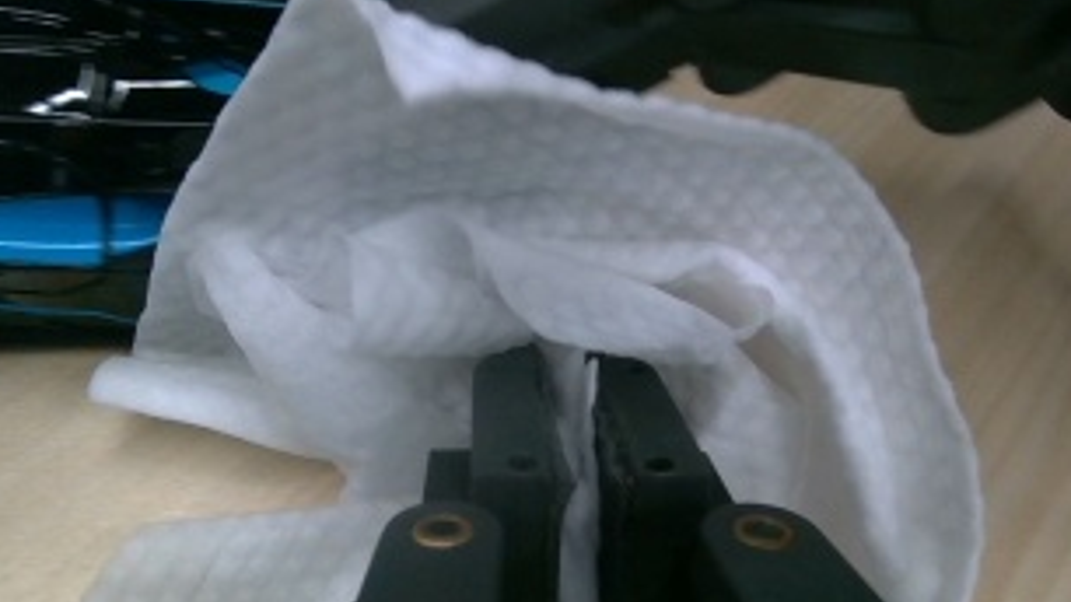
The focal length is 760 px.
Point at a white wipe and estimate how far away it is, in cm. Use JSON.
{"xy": [446, 208], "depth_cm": 8.0}
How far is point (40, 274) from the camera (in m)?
0.091
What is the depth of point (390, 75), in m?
0.069
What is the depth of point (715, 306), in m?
0.084
